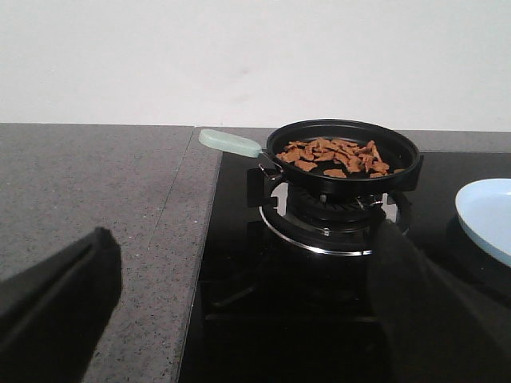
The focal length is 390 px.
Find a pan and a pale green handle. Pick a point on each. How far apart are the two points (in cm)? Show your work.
Pan: at (398, 151), depth ≈ 45.4 cm
Pale green handle: at (229, 143), depth ≈ 38.1 cm
Offset across the image ≈ 19.0 cm
Depth offset = 45.4 - 38.1 = 7.3 cm
Straight-line distance = √(offset across the image² + depth offset²) = √(19.0² + 7.3²) = 20.4 cm
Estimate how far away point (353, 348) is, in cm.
30.9
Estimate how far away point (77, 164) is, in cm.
57.5
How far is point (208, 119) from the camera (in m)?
0.712
